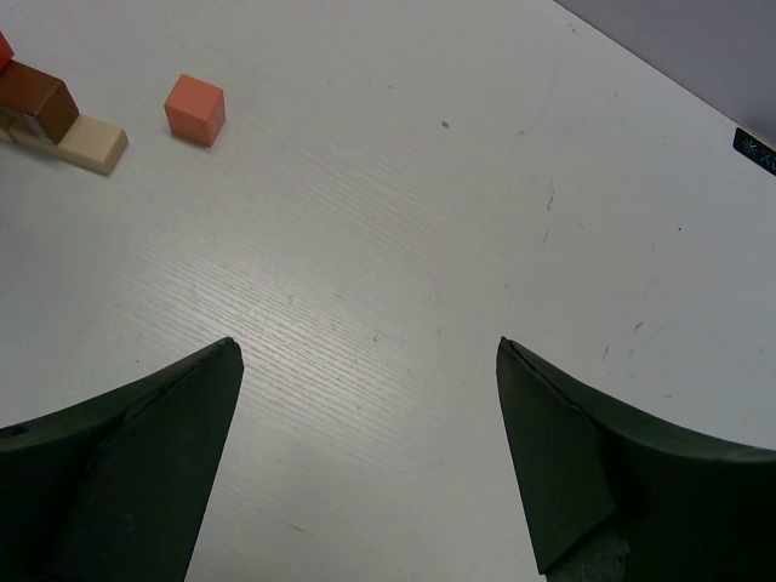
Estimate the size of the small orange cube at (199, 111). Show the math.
Actual size ≈ 3.9 cm
Edge pixels: (168, 99), (224, 121)
Apparent size = √((224 − 168)² + (121 − 99)²) = 60 px
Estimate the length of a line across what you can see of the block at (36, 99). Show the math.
Actual size ≈ 2.9 cm
Edge pixels: (23, 117), (52, 78)
Apparent size = √((52 − 23)² + (117 − 78)²) = 49 px
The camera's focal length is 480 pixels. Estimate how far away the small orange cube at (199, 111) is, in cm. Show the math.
Depth = focal length × actual size ÷ apparent size = 480 × 3.9 ÷ 60 = 31.2 cm
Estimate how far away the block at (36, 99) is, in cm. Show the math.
Depth = focal length × actual size ÷ apparent size = 480 × 2.9 ÷ 49 = 28.4 cm
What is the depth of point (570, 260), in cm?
39.5
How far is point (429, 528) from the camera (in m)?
0.302
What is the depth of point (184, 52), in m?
0.359
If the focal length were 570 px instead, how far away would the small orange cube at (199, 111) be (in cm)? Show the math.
Depth = focal length × actual size ÷ apparent size = 570 × 3.9 ÷ 60 = 37.0 cm
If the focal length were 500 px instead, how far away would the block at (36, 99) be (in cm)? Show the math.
Depth = focal length × actual size ÷ apparent size = 500 × 2.9 ÷ 49 = 29.6 cm
